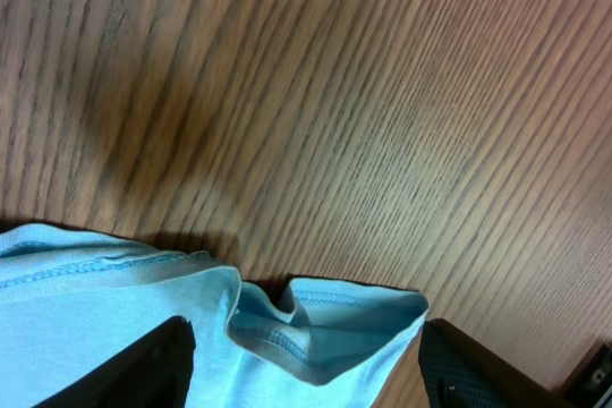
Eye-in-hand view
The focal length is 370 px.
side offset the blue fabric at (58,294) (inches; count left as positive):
4
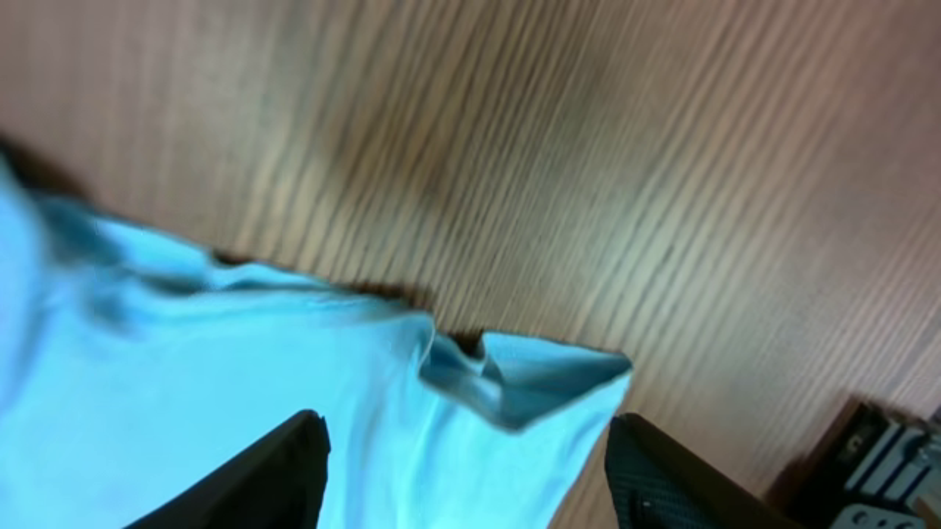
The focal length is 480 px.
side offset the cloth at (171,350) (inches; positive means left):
5
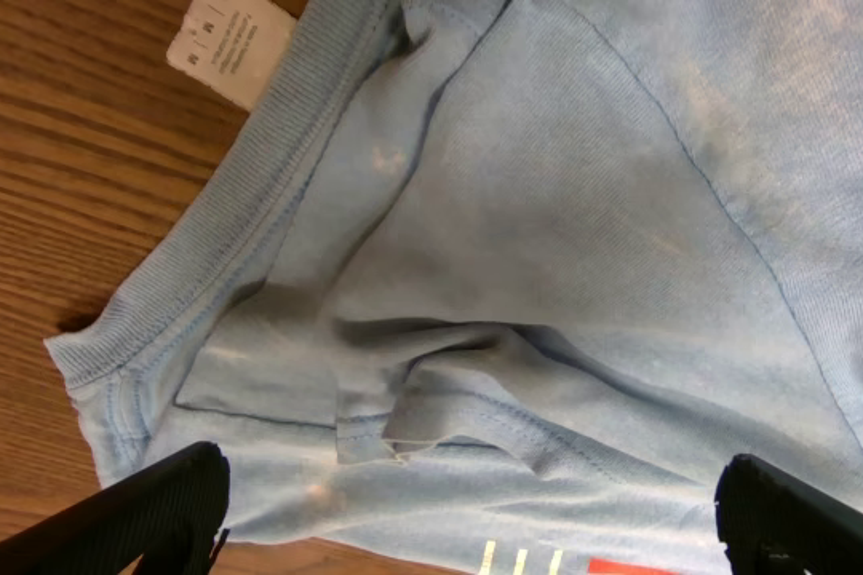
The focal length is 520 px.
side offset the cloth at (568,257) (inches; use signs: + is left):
-1
